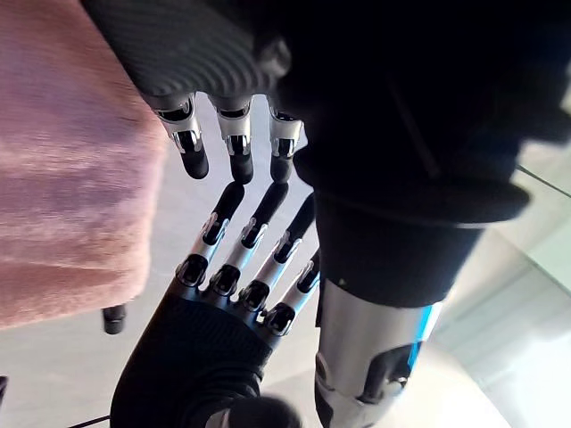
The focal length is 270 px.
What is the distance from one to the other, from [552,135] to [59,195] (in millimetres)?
212

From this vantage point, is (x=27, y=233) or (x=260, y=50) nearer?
(x=260, y=50)

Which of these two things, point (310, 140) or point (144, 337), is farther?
point (144, 337)

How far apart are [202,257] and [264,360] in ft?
0.218

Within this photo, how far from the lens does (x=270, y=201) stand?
179 mm

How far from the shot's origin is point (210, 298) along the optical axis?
0.148 meters

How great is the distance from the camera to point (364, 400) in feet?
0.273

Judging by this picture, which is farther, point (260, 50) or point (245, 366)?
point (245, 366)

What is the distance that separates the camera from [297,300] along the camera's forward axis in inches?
5.85

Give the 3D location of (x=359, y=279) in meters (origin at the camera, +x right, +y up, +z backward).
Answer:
(0.016, -0.013, -0.062)

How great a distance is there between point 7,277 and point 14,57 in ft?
0.444

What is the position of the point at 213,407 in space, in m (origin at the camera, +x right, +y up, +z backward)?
(-0.032, -0.075, -0.109)

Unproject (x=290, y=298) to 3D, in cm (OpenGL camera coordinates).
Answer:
(-0.1, -4.2, -15.0)

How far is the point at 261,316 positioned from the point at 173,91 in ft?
0.410

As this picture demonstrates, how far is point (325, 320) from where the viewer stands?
3.30 inches

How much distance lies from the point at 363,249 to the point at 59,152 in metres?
0.168

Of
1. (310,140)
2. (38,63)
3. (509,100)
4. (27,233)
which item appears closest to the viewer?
(509,100)

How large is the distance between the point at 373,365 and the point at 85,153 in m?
0.173

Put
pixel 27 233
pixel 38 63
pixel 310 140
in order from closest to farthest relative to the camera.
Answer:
pixel 310 140
pixel 38 63
pixel 27 233

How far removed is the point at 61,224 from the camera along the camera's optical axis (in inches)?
6.52

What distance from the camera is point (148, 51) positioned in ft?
0.223

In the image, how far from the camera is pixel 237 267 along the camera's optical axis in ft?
0.545

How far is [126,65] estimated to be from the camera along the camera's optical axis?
0.250 feet
